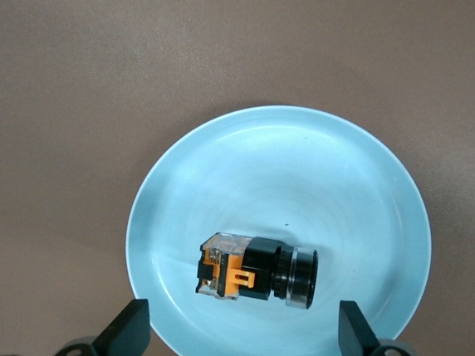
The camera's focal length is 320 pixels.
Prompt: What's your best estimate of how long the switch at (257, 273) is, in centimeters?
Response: Approximately 6.7 cm.

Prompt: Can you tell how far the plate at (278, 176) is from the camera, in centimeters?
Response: Roughly 20.2 cm.

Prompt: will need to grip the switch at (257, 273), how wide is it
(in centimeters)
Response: 3.6 cm or so.

